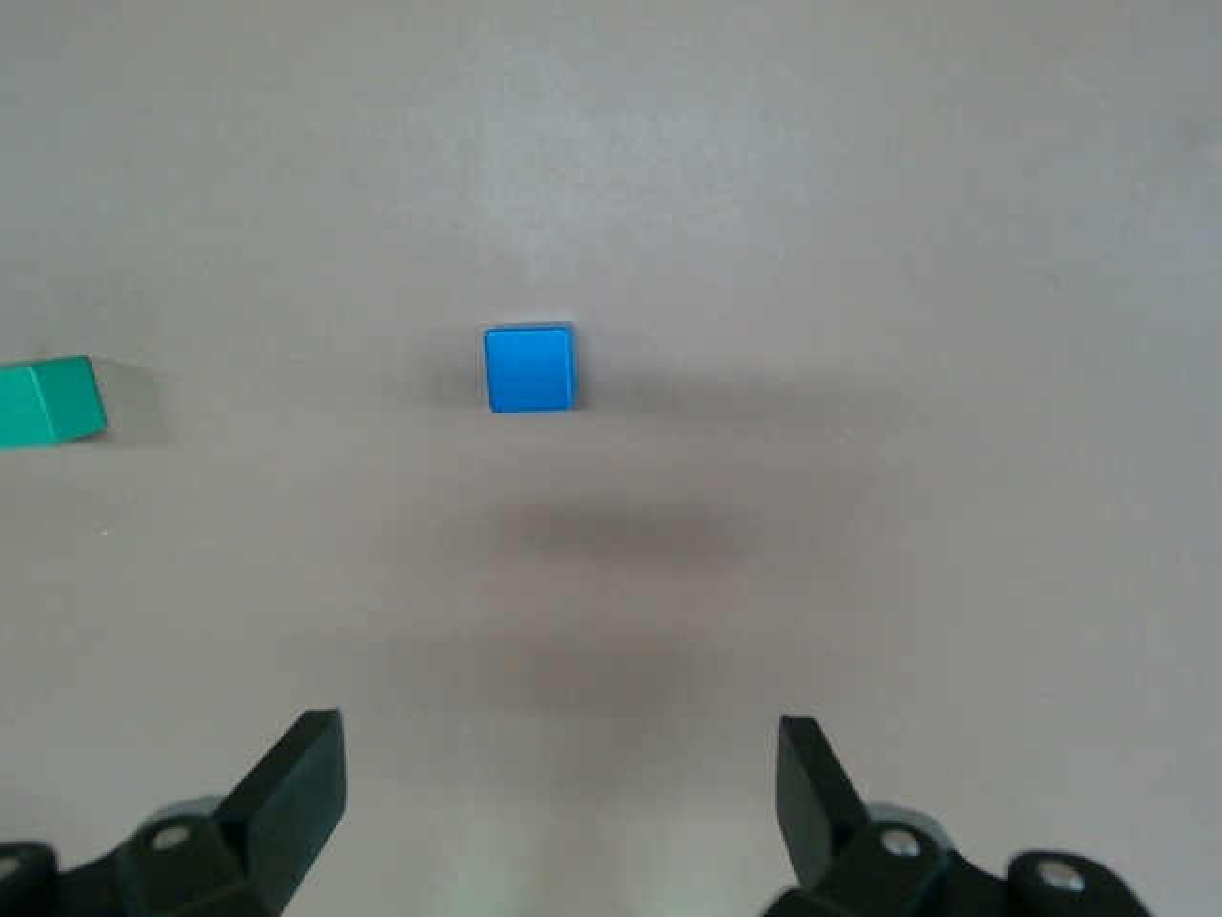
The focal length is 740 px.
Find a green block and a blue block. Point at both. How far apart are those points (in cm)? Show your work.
Green block: at (48, 396), depth ≈ 45.2 cm
Blue block: at (527, 358), depth ≈ 44.4 cm
Difference across the image ≈ 29.9 cm
Depth difference = 45.2 − 44.4 = 0.8 cm
Distance = √(difference across the image² + depth difference²) = √(29.9² + 0.8²) = 29.9 cm
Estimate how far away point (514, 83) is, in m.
0.444
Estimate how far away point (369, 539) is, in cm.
52.1
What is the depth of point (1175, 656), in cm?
54.4
